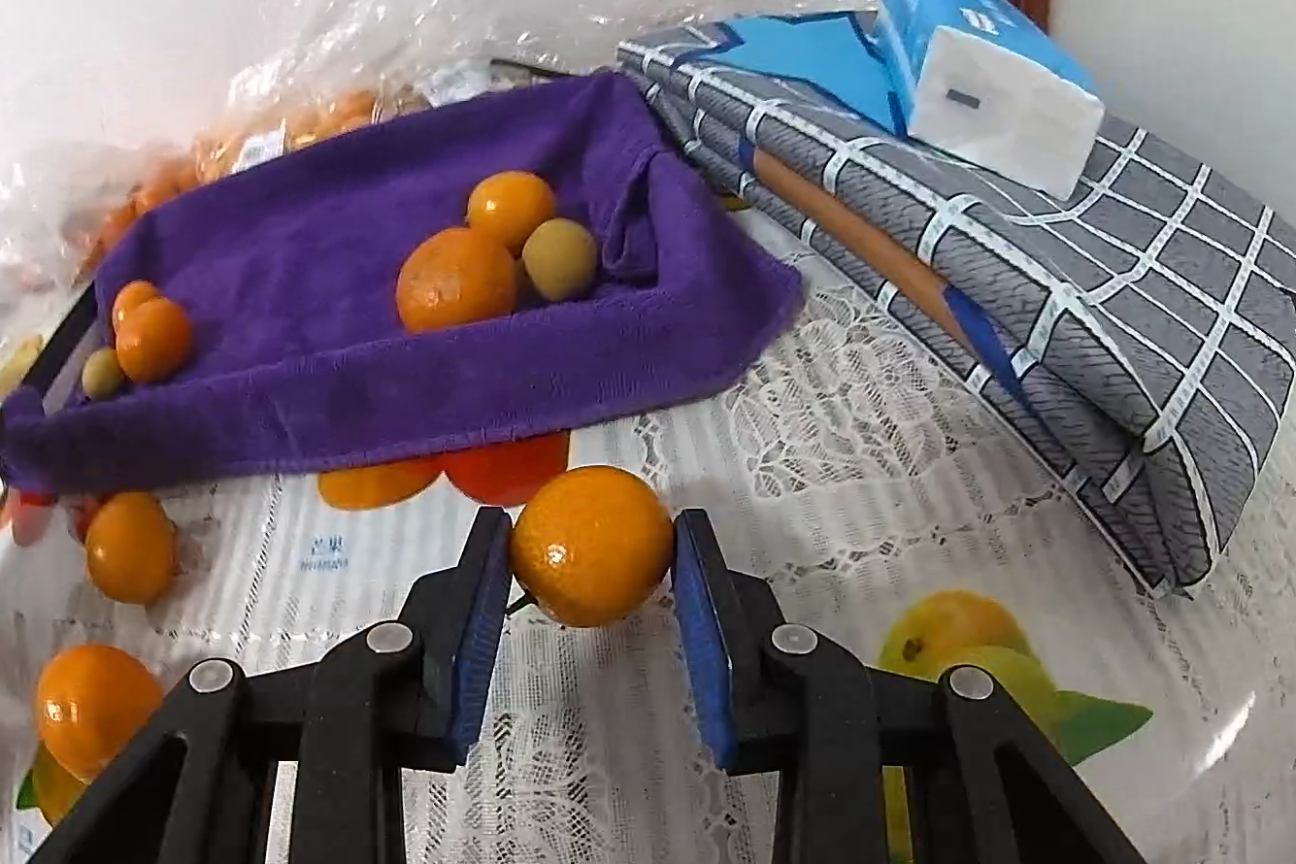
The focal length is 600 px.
<question>Would a right-to-left scan of this photo reach the orange at [593, 538] before the yellow-green fruit at [949, 621]?</question>
<answer>no</answer>
<question>Mirror this picture across its horizontal midline: is the towel at [281, 262] now left or right of centre?</question>
<answer>left</answer>
<question>Which side of the orange at [593, 538] is the midpoint between the orange at [593, 538] and the yellow-green fruit at [949, 621], left or right?</question>
<answer>right</answer>
